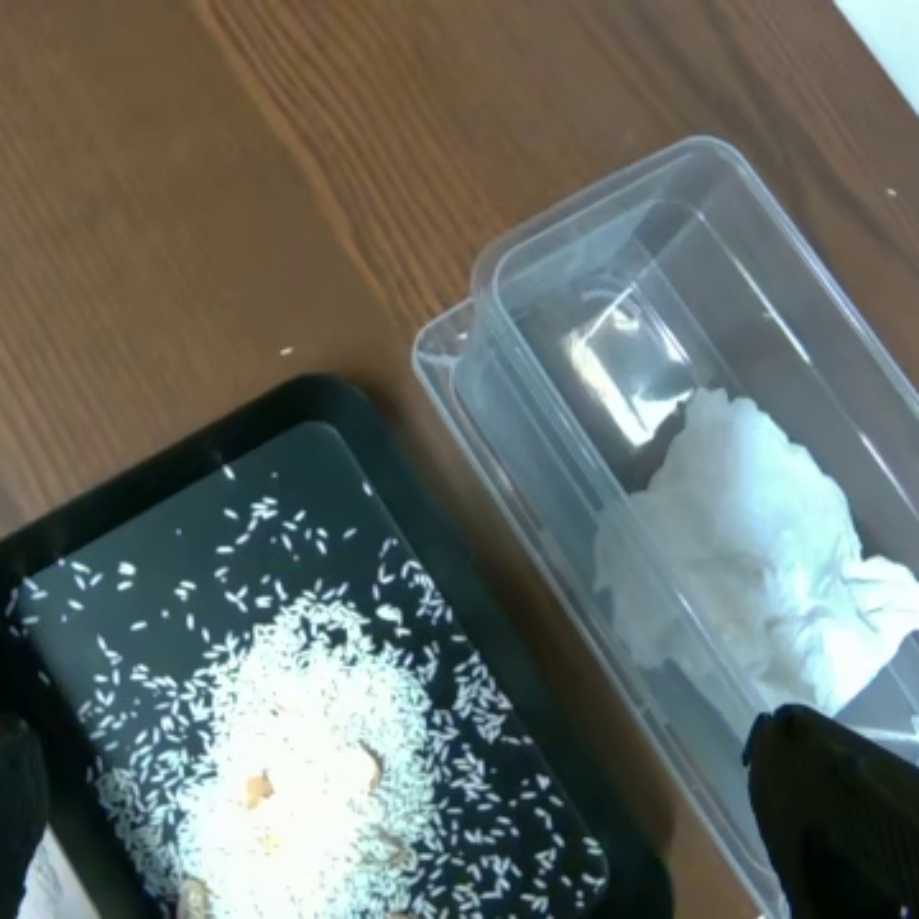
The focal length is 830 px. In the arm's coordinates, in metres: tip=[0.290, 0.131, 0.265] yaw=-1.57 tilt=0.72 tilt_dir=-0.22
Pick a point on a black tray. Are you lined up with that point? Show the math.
Black tray: at (302, 448)
Where the gripper would land if it went straight down: (264, 685)
Offset right in the image: about 0.012 m
Offset up in the image: about 0.108 m
Image right, in the arm's axes = (cos(yaw), sin(yaw)) = (cos(-1.57), sin(-1.57)) = (0.001, -1.000)
Image up, in the arm's axes = (-sin(yaw), cos(yaw)) = (1.000, 0.001)
Move = offset right * image right + offset up * image up = 0.012 * (0.001, -1.000) + 0.108 * (1.000, 0.001) = (0.108, -0.012) m
Target = tip + move = (0.290, 0.131) + (0.108, -0.012) = (0.398, 0.119) m
Distance to move = sqrt(0.108^2 + (-0.012)^2) = 0.109 m
Lined up (within 0.02 m)? 0.109 >= 0.02, so no
